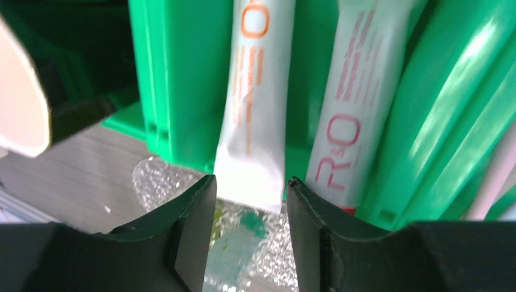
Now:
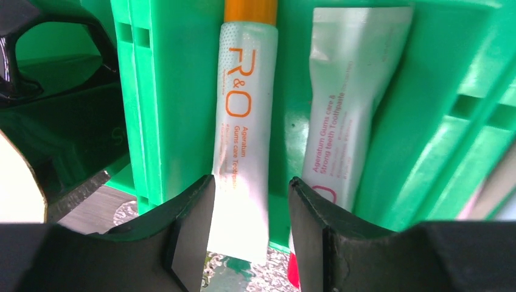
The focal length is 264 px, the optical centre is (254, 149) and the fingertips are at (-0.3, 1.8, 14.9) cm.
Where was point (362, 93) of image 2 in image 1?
[396, 5]
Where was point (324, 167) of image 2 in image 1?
[348, 93]
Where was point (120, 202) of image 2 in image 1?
[138, 159]
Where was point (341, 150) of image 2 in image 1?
[368, 74]
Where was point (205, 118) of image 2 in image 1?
[220, 37]
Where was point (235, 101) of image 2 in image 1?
[251, 18]
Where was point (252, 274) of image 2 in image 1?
[266, 230]
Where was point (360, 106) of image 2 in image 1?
[393, 22]
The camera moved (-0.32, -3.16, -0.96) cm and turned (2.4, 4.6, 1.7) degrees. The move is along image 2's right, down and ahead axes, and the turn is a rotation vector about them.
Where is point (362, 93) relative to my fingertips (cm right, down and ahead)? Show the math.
In image 1: (396, 5)
Lens distortion: small
Corrected for the turn = (396, 5) rotated by (-2.4, -4.6, -1.7) degrees = (363, 20)
Shift in y = 20 - 93 = -73 px
Pixels from centre = 20 - 149 = -129 px
Depth = (focal length * move down - pixels from centre * move ahead) / shift = (264 * (-3.16) - (-129) * (-0.96)) / (-73) = (-834.24 - 123.84) / (-73) = -958.08 / (-73) = 13.1 cm
Right of the camera = (x - centre x) * depth / focal length = (362 - 254) * 13.1 / 264 = 5.4 cm
Down from the camera = (y - centre y) * depth / focal length = (93 - 149) * 13.1 / 264 = -2.8 cm
From the fingertips = (right, down, depth) - fingertips = (5.4, -2.8, 13.1) - (-0.3, 1.8, 14.9) = (5.7, -4.6, -1.8) cm
Is that point where the fingertips would close? no
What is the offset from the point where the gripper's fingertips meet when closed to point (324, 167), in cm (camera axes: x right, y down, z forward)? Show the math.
In image 1: (348, 93)
Lens distortion: small
Corrected for the turn = (348, 93) rotated by (-2.4, -4.6, -1.7) degrees = (323, 103)
Shift in y = 103 - 167 = -64 px
Pixels from centre = 103 - 149 = -46 px
Depth = (focal length * move down - pixels from centre * move ahead) / shift = (264 * (-3.16) - (-46) * (-0.96)) / (-64) = (-834.24 - 44.16) / (-64) = -878.4 / (-64) = 13.7 cm
Right of the camera = (x - centre x) * depth / focal length = (324 - 254) * 13.7 / 264 = 3.6 cm
Down from the camera = (y - centre y) * depth / focal length = (167 - 149) * 13.7 / 264 = 0.9 cm
From the fingertips = (right, down, depth) - fingertips = (3.6, 0.9, 13.7) - (-0.3, 1.8, 14.9) = (3.9, -0.9, -1.2) cm
Is that point where the fingertips would close? maybe
